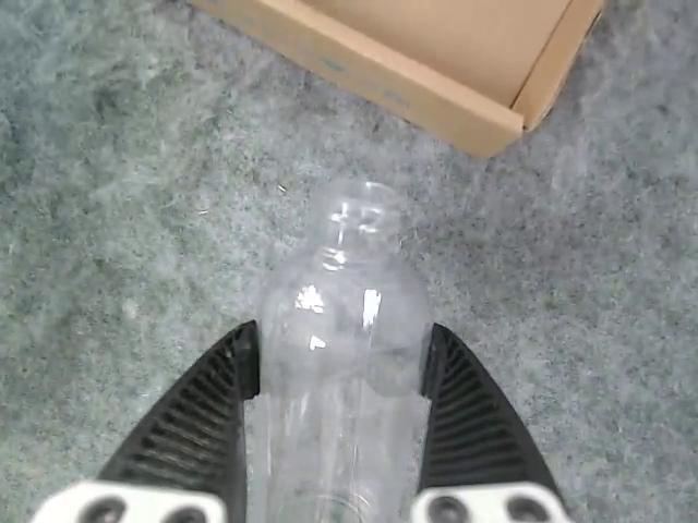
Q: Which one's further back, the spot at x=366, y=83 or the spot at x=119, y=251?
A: spot at x=119, y=251
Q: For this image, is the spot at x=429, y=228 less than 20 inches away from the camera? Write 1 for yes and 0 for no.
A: 1
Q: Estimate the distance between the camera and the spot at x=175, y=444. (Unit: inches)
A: 4
